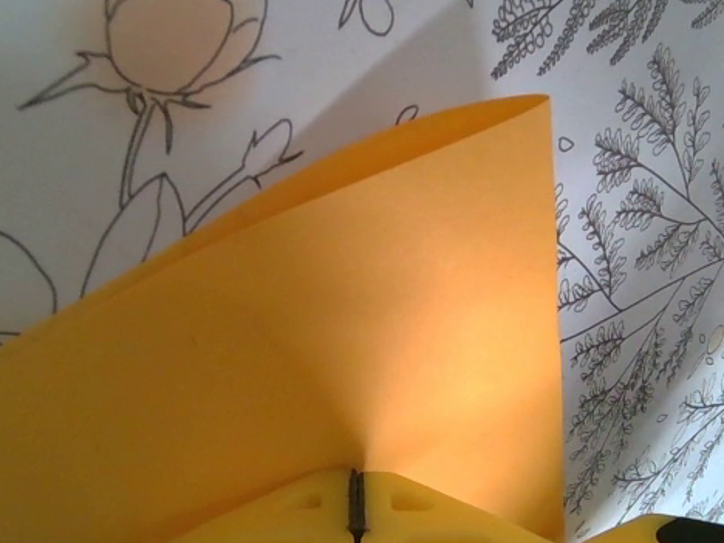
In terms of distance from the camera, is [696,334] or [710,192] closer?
[710,192]

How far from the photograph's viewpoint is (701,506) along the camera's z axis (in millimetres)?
210

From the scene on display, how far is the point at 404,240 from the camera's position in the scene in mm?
82

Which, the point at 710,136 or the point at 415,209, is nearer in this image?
the point at 415,209

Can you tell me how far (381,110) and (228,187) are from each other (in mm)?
23

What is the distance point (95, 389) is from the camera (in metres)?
0.063

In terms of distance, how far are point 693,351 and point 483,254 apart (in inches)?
4.05

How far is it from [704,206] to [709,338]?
0.045 meters

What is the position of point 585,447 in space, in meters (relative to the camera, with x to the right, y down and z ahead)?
(0.052, 0.041, 0.141)

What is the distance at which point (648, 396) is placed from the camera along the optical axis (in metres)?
0.155

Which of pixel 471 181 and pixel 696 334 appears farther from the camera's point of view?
pixel 696 334

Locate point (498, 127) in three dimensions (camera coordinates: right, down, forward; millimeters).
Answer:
(20, -21, 87)

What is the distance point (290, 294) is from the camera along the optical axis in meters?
0.074

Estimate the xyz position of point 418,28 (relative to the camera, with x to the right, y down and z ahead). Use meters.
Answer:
(0.007, -0.031, 0.077)

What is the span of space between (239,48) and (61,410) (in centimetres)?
4.2

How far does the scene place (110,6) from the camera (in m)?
0.055

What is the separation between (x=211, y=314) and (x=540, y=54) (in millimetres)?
63

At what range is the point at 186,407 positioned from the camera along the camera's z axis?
0.231 ft

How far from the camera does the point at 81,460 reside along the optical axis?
0.213ft

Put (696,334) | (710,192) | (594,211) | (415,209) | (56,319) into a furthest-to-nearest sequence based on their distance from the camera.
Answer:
(696,334) → (710,192) → (594,211) → (415,209) → (56,319)

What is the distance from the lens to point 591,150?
107 millimetres

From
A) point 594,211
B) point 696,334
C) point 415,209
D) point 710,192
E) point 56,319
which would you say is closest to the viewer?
point 56,319
